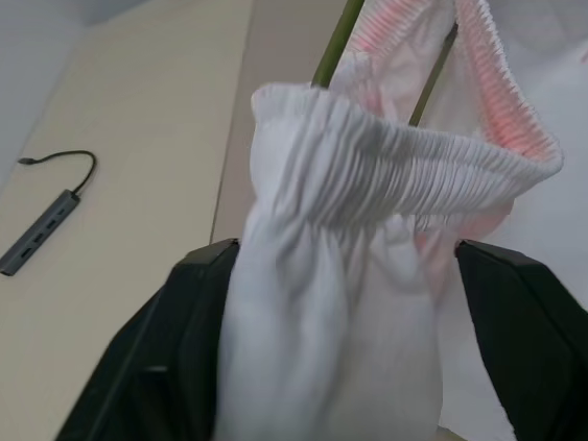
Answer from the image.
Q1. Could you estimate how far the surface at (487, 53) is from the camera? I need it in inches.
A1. 4.9 inches

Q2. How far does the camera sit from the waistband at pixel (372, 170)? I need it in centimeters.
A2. 8.4 centimeters

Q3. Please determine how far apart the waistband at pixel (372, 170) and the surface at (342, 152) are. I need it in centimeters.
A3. 1.1 centimeters

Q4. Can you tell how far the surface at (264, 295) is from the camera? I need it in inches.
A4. 2.8 inches

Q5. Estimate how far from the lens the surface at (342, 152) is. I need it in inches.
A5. 3.0 inches

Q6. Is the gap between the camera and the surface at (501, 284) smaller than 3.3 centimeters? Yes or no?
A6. No

